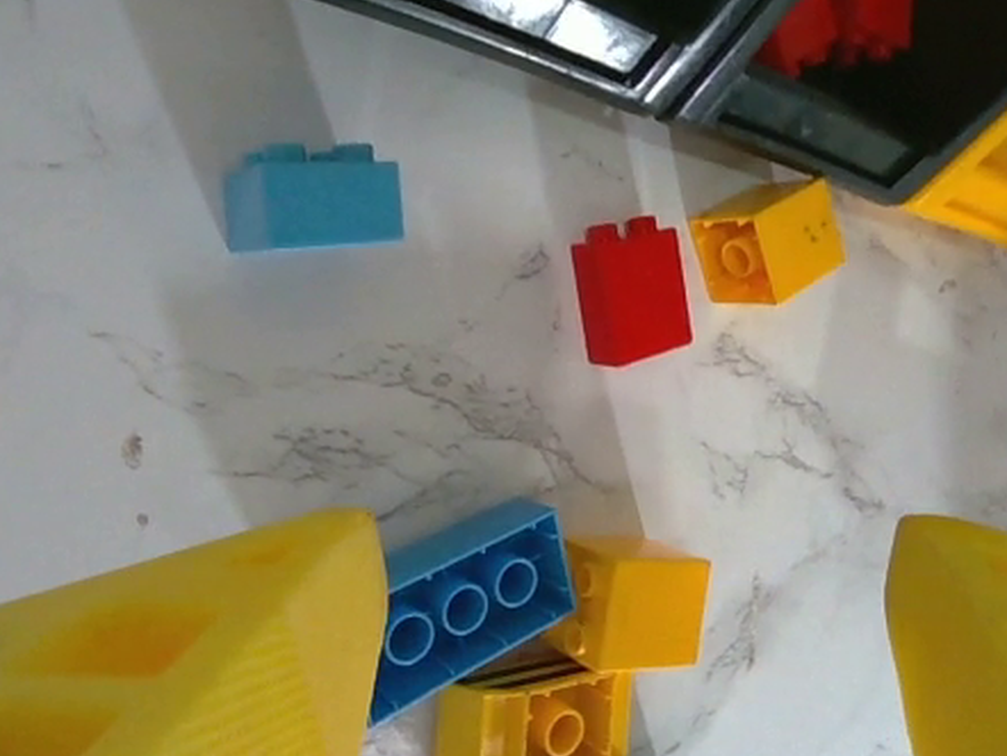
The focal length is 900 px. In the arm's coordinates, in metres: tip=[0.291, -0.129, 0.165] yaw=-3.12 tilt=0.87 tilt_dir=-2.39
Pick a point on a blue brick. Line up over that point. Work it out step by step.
Blue brick: at (315, 194)
Spot straight below the gripper: (216, 409)
Error right in the image ≈ 0.011 m
Error up in the image ≈ 0.050 m
Image right, in the arm's axes = (cos(yaw), sin(yaw)) = (cos(-3.12), sin(-3.12)) = (-1.000, -0.022)
Image up, in the arm's axes = (-sin(yaw), cos(yaw)) = (0.022, -1.000)
Move = error right × image right + error up × image up = 0.011 × (-1.000, -0.022) + 0.050 × (0.022, -1.000) = (-0.010, -0.050) m
Goal = tip + move = (0.291, -0.129) + (-0.010, -0.050) = (0.281, -0.179) m
Length of the move = √((-0.010)² + (-0.050)²) = 0.051 m
Lined up to begin with (within 0.02 m)? 0.051 ≥ 0.02, so no
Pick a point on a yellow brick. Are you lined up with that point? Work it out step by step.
Yellow brick: at (768, 242)
Spot straight below the gripper: (216, 409)
Error right in the image ≈ 0.158 m
Error up in the image ≈ 0.046 m
Image right, in the arm's axes = (cos(yaw), sin(yaw)) = (cos(-3.12), sin(-3.12)) = (-1.000, -0.022)
Image up, in the arm's axes = (-sin(yaw), cos(yaw)) = (0.022, -1.000)
Move = error right × image right + error up × image up = 0.158 × (-1.000, -0.022) + 0.046 × (0.022, -1.000) = (-0.157, -0.049) m
Goal = tip + move = (0.291, -0.129) + (-0.157, -0.049) = (0.134, -0.178) m
Length of the move = √((-0.157)² + (-0.049)²) = 0.164 m
Lined up (within 0.02 m)? 0.164 ≥ 0.02, so no
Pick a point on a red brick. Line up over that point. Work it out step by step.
Red brick: at (632, 292)
Spot straight below the gripper: (216, 409)
Error right in the image ≈ 0.115 m
Error up in the image ≈ 0.029 m
Image right, in the arm's axes = (cos(yaw), sin(yaw)) = (cos(-3.12), sin(-3.12)) = (-1.000, -0.022)
Image up, in the arm's axes = (-sin(yaw), cos(yaw)) = (0.022, -1.000)
Move = error right × image right + error up × image up = 0.115 × (-1.000, -0.022) + 0.029 × (0.022, -1.000) = (-0.114, -0.032) m
Goal = tip + move = (0.291, -0.129) + (-0.114, -0.032) = (0.177, -0.161) m
Length of the move = √((-0.114)² + (-0.032)²) = 0.118 m
Lined up to begin with (within 0.02 m)? 0.118 ≥ 0.02, so no
